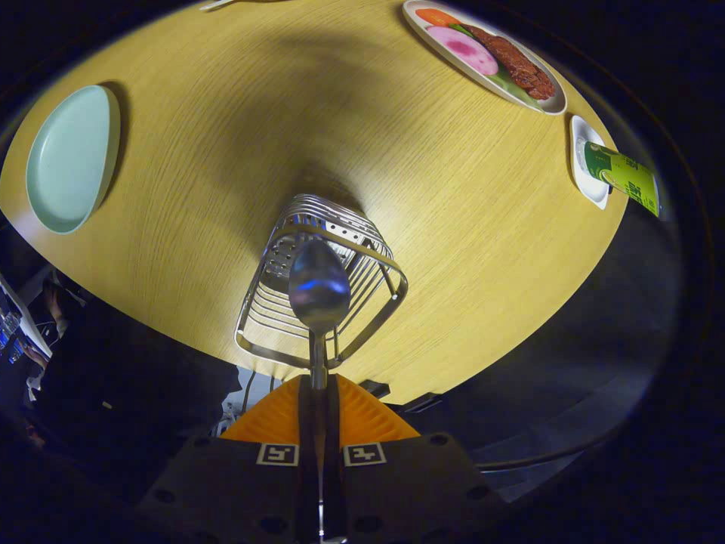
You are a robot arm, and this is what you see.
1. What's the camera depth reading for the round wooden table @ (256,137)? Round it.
16 centimetres
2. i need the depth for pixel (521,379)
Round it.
36 centimetres
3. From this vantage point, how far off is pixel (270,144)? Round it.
16 centimetres
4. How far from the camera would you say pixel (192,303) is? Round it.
22 centimetres
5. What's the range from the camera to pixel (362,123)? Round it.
16 centimetres
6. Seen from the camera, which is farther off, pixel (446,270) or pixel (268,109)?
Pixel (446,270)
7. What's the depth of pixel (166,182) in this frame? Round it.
16 centimetres
